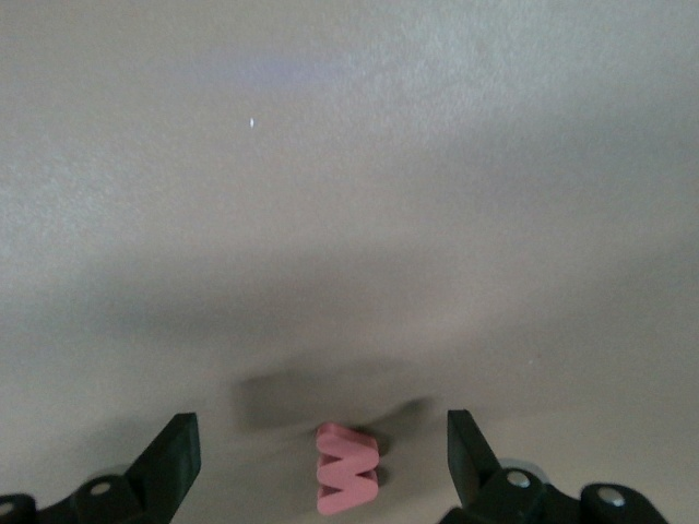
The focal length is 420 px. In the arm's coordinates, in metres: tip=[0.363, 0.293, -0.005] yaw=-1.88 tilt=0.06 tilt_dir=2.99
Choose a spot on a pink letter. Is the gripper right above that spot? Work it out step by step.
Pink letter: pixel (346, 467)
Going straight down, the gripper lands at: (323, 417)
Error right in the image ≈ 0.008 m
Error up in the image ≈ -0.017 m
Image right, in the arm's axes = (cos(yaw), sin(yaw)) = (cos(-1.88), sin(-1.88)) = (-0.304, -0.953)
Image up, in the arm's axes = (-sin(yaw), cos(yaw)) = (0.953, -0.304)
Move = error right * image right + error up * image up = 0.008 * (-0.304, -0.953) + (-0.017) * (0.953, -0.304) = (-0.019, -0.002) m
Goal = tip + move = (0.363, 0.293) + (-0.019, -0.002) = (0.344, 0.291) m
Distance to move = sqrt((-0.019)^2 + (-0.002)^2) = 0.019 m
Lined up (within 0.02 m)? 0.019 < 0.02, so yes
